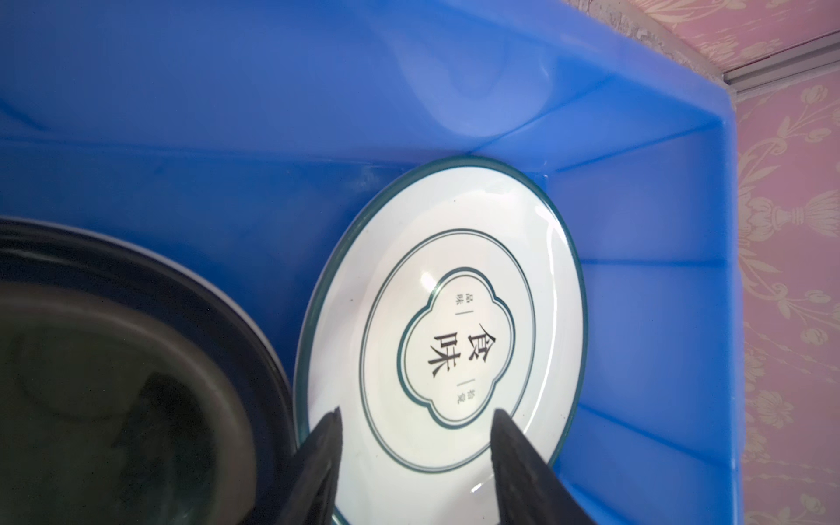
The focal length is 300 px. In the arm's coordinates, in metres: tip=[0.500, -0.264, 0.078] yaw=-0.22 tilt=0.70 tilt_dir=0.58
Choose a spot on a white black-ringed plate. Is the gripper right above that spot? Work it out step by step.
White black-ringed plate: at (454, 318)
Spot straight below the gripper: (369, 384)
Error right in the image ~ 0.047 m
Error up in the image ~ 0.022 m
Image right, in the arm's axes = (cos(yaw), sin(yaw)) = (cos(-0.22), sin(-0.22)) = (0.976, -0.218)
Image up, in the arm's axes = (-sin(yaw), cos(yaw)) = (0.218, 0.976)
Move = error right * image right + error up * image up = 0.047 * (0.976, -0.218) + 0.022 * (0.218, 0.976) = (0.051, 0.011) m
Goal = tip + move = (0.500, -0.264) + (0.051, 0.011) = (0.551, -0.253) m
Distance to move = sqrt(0.051**2 + 0.011**2) = 0.052 m
Lined up (within 0.02 m)? 0.052 >= 0.02, so no
